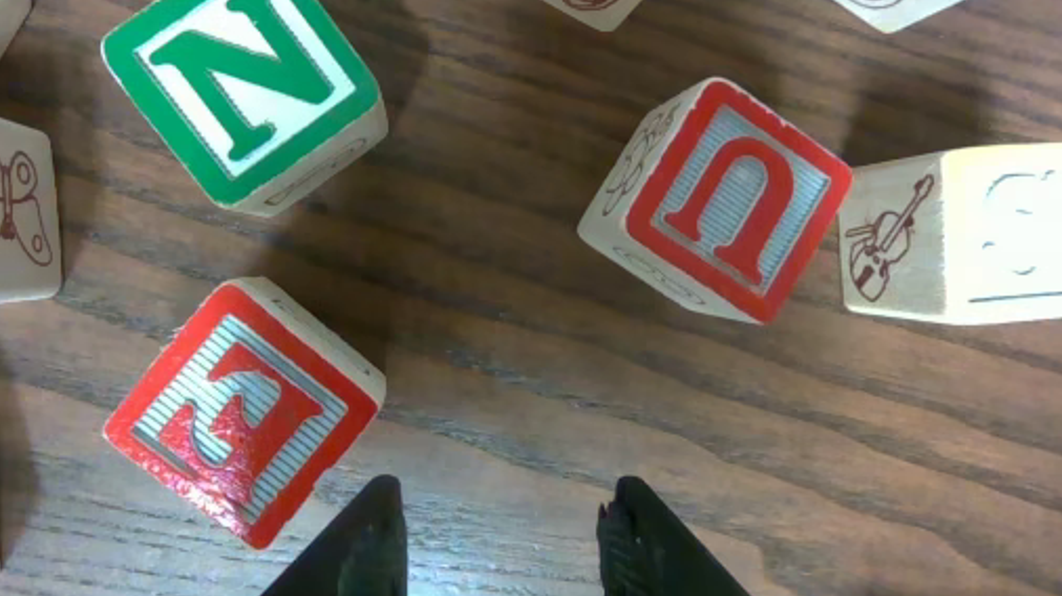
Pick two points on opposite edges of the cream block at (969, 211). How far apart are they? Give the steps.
True size: about 2.9 cm
Opposite edges: (966, 149), (975, 323)
Size in pixels = sqrt((975 - 966)^2 + (323 - 149)^2) = 174 px
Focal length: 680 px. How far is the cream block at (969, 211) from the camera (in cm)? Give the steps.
Distance = focal length * true size / size in pixels = 680 * 2.9 / 174 = 11.3 cm
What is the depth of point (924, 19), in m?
0.14
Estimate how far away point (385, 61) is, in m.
0.13
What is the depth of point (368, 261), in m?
0.13
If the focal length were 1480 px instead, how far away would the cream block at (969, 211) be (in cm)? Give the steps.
Distance = focal length * true size / size in pixels = 1480 * 2.9 / 174 = 24.7 cm
